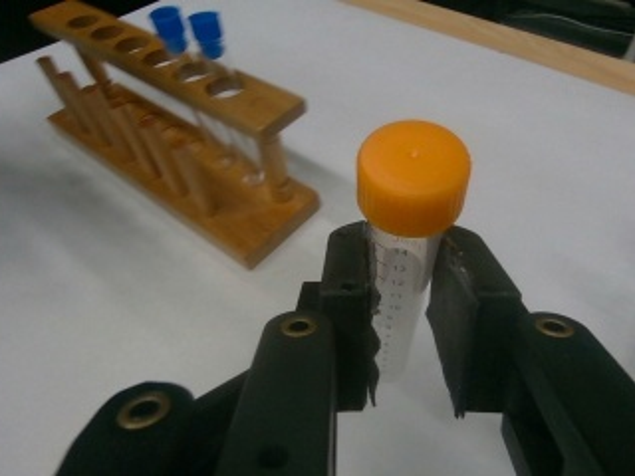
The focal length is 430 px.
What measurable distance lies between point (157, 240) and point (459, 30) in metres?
0.408

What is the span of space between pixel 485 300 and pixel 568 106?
35.4 centimetres

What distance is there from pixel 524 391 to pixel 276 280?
20.3 centimetres

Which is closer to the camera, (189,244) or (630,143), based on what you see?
(189,244)

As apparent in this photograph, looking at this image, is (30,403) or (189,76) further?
(189,76)

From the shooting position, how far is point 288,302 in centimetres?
25.3

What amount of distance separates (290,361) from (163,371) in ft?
0.637

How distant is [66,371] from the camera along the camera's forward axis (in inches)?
9.48

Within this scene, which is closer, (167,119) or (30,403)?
(30,403)

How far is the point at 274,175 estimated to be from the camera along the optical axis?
0.267 m

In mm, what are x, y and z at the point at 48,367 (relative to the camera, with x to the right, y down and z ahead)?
(-143, 69, 243)

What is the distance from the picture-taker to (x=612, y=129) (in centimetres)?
32.2

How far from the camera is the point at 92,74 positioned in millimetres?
366

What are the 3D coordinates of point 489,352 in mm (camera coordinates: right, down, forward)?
(31, 20, 75)

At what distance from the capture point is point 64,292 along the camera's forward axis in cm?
27.5

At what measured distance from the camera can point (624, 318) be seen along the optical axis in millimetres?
222

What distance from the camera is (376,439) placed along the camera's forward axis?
0.200 meters

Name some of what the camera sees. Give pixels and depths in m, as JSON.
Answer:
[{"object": "orange cap", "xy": [413, 177], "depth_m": 0.061}]
